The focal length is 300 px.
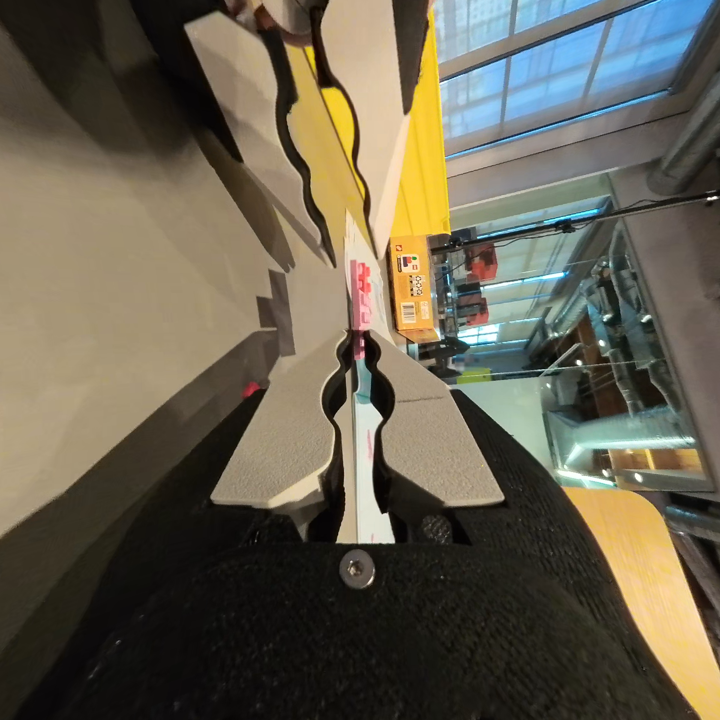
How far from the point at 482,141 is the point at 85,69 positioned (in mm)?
3852

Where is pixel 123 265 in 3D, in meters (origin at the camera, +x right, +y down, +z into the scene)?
(-0.073, -0.029, 0.093)

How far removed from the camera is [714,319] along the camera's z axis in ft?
7.682

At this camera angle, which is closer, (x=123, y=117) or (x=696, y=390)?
(x=123, y=117)

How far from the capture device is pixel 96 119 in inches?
3.54

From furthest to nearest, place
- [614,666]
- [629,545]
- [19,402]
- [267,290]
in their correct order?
1. [629,545]
2. [267,290]
3. [19,402]
4. [614,666]

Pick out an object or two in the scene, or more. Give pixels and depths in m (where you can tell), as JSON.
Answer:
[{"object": "orange box", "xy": [413, 288], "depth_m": 0.482}, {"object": "small red brick", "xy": [251, 389]}, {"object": "grey table", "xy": [117, 272], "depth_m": 0.091}]

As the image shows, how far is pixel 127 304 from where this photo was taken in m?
0.093

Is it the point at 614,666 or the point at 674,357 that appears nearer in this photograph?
the point at 614,666

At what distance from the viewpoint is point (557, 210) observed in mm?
3799

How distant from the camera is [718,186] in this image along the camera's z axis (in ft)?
8.353

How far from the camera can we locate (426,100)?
0.270 metres

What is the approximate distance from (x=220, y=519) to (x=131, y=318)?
70mm

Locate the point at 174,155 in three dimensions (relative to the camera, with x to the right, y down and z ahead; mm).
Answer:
(-71, -78, 115)

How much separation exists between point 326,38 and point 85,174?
0.088 metres

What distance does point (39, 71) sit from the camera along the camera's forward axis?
0.255 ft

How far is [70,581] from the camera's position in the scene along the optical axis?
2.85 inches

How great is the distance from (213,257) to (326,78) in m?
0.082
